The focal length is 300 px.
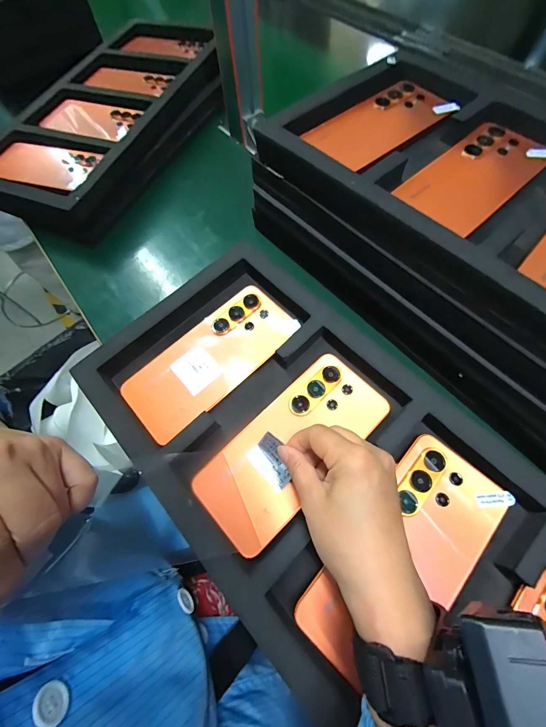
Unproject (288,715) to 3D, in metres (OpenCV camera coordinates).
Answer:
(0.016, 0.362, 0.304)

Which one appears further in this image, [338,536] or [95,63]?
[95,63]

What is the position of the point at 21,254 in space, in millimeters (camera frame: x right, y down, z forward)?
(-752, -328, 890)

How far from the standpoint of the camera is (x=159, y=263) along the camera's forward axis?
0.403 meters

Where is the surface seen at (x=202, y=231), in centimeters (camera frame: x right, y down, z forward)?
(-9.8, -18.2, 41.2)

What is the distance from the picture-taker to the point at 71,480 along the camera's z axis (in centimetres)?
17.4

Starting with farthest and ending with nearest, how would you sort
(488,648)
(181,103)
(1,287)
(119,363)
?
(1,287) → (181,103) → (119,363) → (488,648)

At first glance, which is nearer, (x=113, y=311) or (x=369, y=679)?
(x=369, y=679)

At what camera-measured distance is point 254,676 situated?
31.5cm

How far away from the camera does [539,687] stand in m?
0.113

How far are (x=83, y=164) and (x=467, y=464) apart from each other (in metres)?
0.583

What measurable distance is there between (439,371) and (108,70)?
2.354ft

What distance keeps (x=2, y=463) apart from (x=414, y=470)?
26.2 centimetres

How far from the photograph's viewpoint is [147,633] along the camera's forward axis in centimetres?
21.8

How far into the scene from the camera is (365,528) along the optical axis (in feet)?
0.550

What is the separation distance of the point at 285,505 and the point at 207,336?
0.168 meters

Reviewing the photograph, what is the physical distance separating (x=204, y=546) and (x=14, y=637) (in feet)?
0.351

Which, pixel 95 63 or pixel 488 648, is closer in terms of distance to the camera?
pixel 488 648

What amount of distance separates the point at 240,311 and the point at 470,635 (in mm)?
271

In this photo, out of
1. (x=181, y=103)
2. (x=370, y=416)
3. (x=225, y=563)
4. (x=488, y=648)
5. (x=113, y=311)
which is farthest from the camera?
(x=181, y=103)

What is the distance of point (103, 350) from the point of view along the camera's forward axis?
277mm

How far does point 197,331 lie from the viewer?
0.974 ft

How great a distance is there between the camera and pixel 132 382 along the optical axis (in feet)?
0.925
